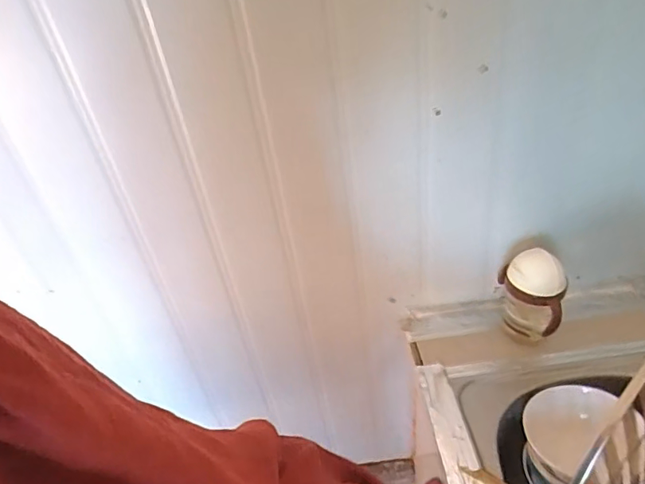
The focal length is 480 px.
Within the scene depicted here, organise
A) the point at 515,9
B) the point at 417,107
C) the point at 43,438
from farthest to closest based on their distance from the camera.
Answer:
the point at 417,107, the point at 515,9, the point at 43,438

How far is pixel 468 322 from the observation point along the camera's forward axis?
2.548 ft

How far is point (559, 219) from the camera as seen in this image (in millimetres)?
707

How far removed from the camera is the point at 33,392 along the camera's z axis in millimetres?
152

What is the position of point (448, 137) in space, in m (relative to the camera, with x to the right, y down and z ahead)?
(0.162, -0.134, 0.619)

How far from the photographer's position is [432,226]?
0.72 meters

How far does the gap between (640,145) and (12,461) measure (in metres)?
0.75

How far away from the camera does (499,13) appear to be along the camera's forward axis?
0.53 meters

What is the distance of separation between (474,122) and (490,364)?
1.126 feet

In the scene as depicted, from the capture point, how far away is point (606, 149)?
65.0 cm

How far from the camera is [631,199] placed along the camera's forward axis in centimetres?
68.9

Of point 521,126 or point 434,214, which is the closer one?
point 521,126

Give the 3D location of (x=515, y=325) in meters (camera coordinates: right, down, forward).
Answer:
(0.280, 0.121, 0.702)

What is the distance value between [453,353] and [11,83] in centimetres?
67.5

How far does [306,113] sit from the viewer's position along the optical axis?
0.63m

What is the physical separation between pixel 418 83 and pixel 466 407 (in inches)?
16.70

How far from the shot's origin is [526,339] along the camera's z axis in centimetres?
72.0

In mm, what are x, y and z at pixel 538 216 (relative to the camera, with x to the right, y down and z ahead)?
(316, -37, 707)

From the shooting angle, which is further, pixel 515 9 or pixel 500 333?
pixel 500 333

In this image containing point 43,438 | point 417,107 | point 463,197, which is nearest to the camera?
point 43,438

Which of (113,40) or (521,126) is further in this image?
(521,126)

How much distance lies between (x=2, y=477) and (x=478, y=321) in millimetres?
718

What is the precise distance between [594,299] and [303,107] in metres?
0.55
